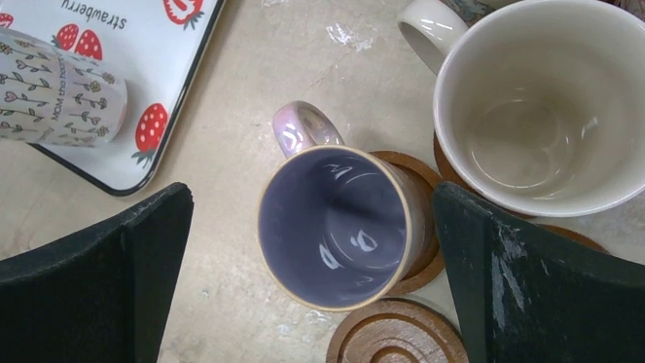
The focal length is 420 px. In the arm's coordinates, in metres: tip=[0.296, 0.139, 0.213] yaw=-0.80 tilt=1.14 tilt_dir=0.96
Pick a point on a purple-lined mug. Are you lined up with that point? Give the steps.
Purple-lined mug: pixel (343, 235)
Spot straight below the gripper: (403, 214)
Error right in the image ≈ -0.048 m
Error up in the image ≈ -0.016 m
Image right, in the arm's axes = (cos(yaw), sin(yaw)) = (cos(-0.80), sin(-0.80)) = (0.697, -0.717)
Image up, in the arm's axes = (-sin(yaw), cos(yaw)) = (0.717, 0.697)
Move = error right · image right + error up · image up = -0.048 · (0.697, -0.717) + (-0.016) · (0.717, 0.697) = (-0.045, 0.023) m
Target = tip + move = (0.296, 0.139) + (-0.045, 0.023) = (0.251, 0.162) m
Distance to move = √((-0.045)² + 0.023²) = 0.051 m
Lined up (within 0.02 m)? 0.051 ≥ 0.02, so no
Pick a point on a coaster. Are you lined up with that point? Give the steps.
Coaster: pixel (392, 338)
Spot straight below the gripper: (403, 214)
Error right in the image ≈ -0.014 m
Error up in the image ≈ -0.091 m
Image right, in the arm's axes = (cos(yaw), sin(yaw)) = (cos(-0.80), sin(-0.80)) = (0.697, -0.717)
Image up, in the arm's axes = (-sin(yaw), cos(yaw)) = (0.717, 0.697)
Move = error right · image right + error up · image up = -0.014 · (0.697, -0.717) + (-0.091) · (0.717, 0.697) = (-0.075, -0.053) m
Target = tip + move = (0.296, 0.139) + (-0.075, -0.053) = (0.221, 0.086) m
Distance to move = √((-0.075)² + (-0.053)²) = 0.092 m
Lined up (within 0.02 m)? 0.092 ≥ 0.02, so no
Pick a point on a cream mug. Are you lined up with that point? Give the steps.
Cream mug: pixel (561, 95)
Spot straight below the gripper: (403, 214)
Error right in the image ≈ 0.106 m
Error up in the image ≈ 0.067 m
Image right, in the arm's axes = (cos(yaw), sin(yaw)) = (cos(-0.80), sin(-0.80)) = (0.697, -0.717)
Image up, in the arm's axes = (-sin(yaw), cos(yaw)) = (0.717, 0.697)
Move = error right · image right + error up · image up = 0.106 · (0.697, -0.717) + 0.067 · (0.717, 0.697) = (0.122, -0.029) m
Target = tip + move = (0.296, 0.139) + (0.122, -0.029) = (0.418, 0.110) m
Distance to move = √(0.122² + (-0.029)²) = 0.125 m
Lined up (within 0.02 m)? 0.125 ≥ 0.02, so no
